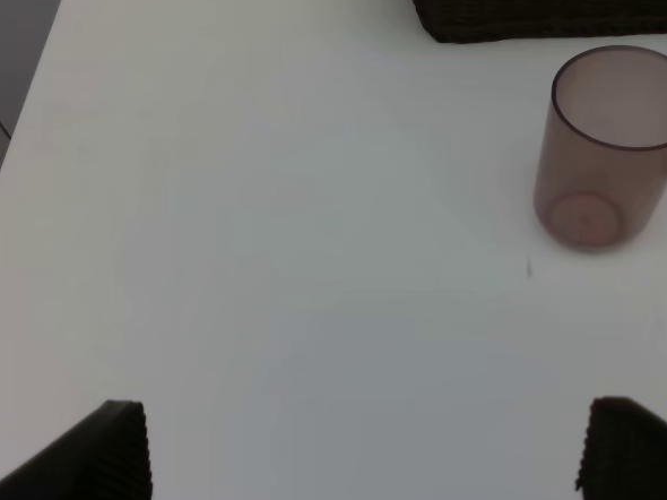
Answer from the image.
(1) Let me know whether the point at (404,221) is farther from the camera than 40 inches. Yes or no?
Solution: No.
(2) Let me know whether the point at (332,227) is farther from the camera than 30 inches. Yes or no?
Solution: No.
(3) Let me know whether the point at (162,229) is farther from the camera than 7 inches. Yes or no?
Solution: Yes.
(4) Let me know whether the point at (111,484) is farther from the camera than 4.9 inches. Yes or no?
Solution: No.
